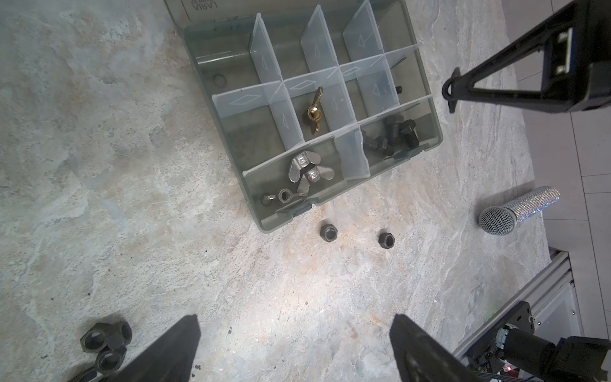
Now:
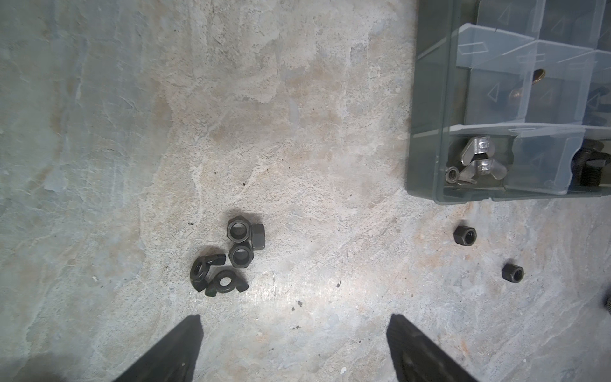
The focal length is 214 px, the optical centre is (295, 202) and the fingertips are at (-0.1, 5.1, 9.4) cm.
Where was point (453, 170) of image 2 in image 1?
[284, 191]
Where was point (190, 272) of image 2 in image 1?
out of view
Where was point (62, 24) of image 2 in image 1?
out of view
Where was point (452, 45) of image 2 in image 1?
[216, 110]
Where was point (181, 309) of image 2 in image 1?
out of view
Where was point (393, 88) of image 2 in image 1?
[205, 148]
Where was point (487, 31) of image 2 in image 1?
[234, 92]
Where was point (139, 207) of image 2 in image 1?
out of view
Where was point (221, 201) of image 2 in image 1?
[70, 320]
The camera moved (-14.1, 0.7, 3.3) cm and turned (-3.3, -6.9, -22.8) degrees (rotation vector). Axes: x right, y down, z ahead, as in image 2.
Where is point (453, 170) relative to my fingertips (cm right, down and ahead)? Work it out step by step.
In image 1: (284, 191)
Lens distortion: small
With the camera's turn undone = (284, 191) rotated by (3.3, 6.9, 22.8) degrees = (317, 181)
Parallax in x = 317 - 453 = -136 px
Pixels from centre = 317 - 295 = 22 px
Depth = (focal length × move right - pixels from centre × move ahead) / parallax = (214 × (-14.1) - 22 × 3.3) / (-136) = (-3017.4 - 72.6) / (-136) = -3090 / (-136) = 22.7 cm
Right of the camera ≈ 16.8 cm
Down from the camera ≈ -3.2 cm
From the fingertips = (right, down, depth) - fingertips = (16.8, -3.2, 22.7) - (-0.1, 5.1, 9.4) = (16.9, -8.3, 13.3) cm
Between the fingers? no
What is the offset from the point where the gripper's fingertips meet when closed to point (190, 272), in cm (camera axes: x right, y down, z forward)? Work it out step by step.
In image 1: out of view, so can't triangulate
Depth ≈ 19.1 cm
Right of the camera ≈ -9.3 cm
Down from the camera ≈ 5.8 cm
From the fingertips = (right, down, depth) - fingertips = (-9.3, 5.8, 19.1) - (-0.1, 5.1, 9.4) = (-9.2, 0.7, 9.7) cm
Between the fingers? no
